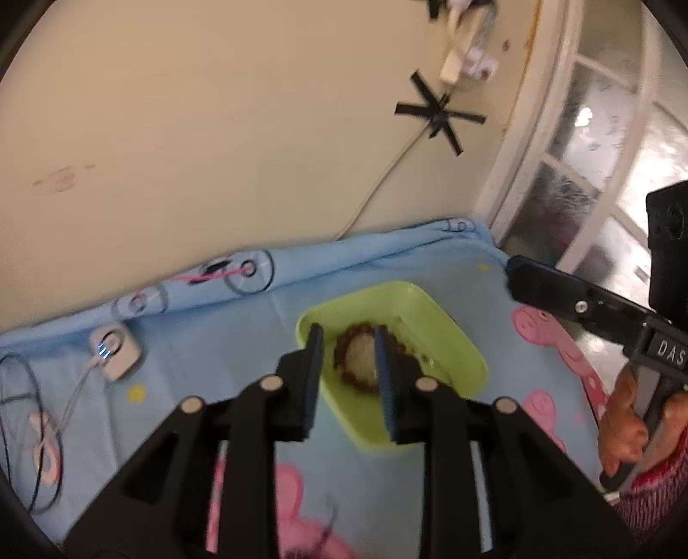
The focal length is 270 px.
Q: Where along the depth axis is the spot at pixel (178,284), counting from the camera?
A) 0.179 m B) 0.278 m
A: B
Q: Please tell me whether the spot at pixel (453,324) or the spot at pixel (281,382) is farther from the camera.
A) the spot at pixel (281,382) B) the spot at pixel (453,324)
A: B
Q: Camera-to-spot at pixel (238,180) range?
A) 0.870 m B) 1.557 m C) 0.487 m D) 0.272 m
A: D
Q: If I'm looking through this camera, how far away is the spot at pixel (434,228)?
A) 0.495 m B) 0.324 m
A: A
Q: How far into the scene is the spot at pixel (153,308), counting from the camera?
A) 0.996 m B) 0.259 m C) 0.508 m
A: B
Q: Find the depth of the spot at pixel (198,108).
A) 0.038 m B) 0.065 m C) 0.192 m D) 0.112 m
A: C
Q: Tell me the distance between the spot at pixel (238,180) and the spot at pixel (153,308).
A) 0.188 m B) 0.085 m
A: A
